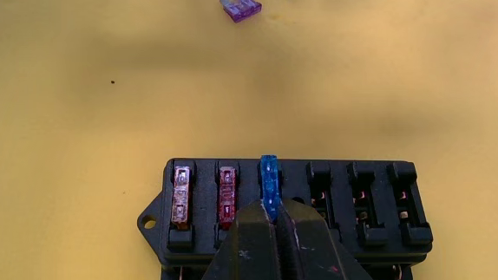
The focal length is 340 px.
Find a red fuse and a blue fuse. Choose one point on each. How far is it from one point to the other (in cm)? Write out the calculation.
Red fuse: pixel (226, 195), depth ≈ 11.2 cm
Blue fuse: pixel (269, 160), depth ≈ 10.8 cm
Gap across the image ≈ 1.7 cm
Depth gap = 11.2 − 10.8 = 0.4 cm
Total distance = √(gap across the image² + depth gap²) = √(1.7² + 0.4²) = 1.7 cm
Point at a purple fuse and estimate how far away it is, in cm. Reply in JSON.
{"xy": [242, 8], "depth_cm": 19.0}
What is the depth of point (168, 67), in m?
0.172
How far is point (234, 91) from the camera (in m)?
0.170
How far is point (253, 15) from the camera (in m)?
0.193
